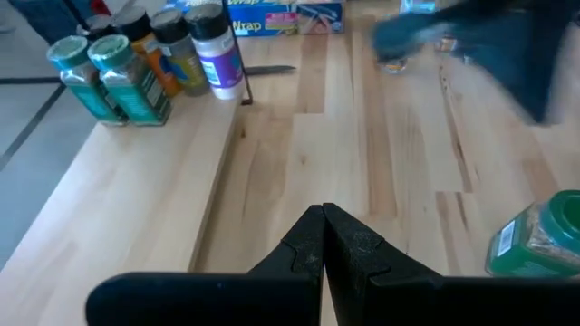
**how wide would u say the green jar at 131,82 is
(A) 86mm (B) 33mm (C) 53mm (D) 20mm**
C

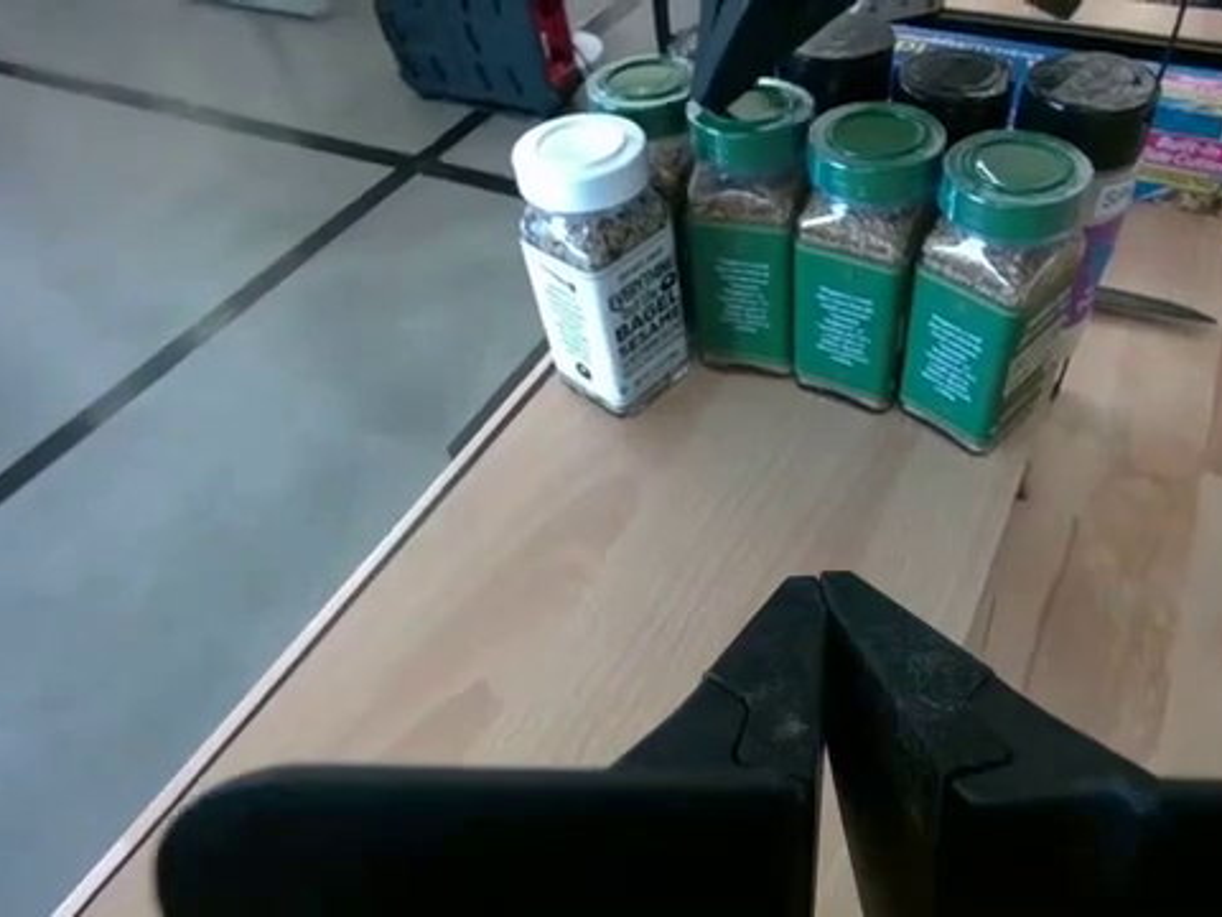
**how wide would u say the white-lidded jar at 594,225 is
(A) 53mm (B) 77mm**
A

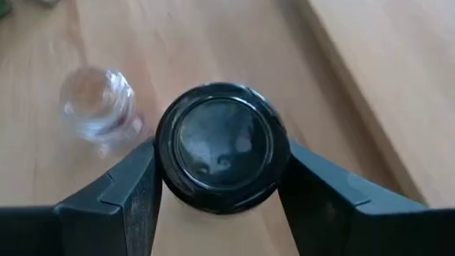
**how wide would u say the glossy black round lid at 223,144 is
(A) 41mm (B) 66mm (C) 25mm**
A

